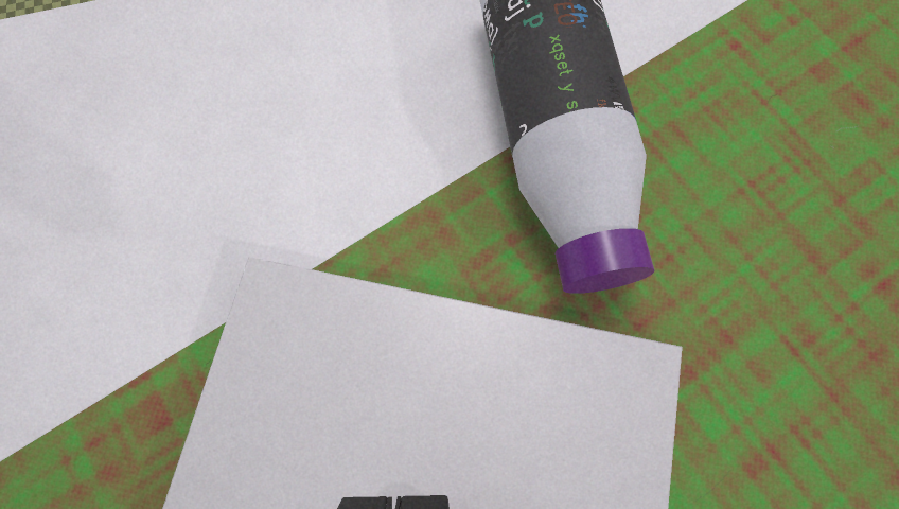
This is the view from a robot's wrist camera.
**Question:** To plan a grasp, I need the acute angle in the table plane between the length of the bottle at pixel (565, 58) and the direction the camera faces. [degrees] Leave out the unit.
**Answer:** 5

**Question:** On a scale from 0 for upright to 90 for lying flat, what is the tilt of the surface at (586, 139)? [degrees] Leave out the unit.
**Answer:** 83

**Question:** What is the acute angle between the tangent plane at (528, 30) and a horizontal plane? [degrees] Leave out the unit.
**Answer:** 32

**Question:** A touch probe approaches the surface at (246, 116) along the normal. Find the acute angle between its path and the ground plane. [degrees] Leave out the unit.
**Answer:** 90

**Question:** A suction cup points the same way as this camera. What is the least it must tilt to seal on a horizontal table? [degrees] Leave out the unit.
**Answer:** 17

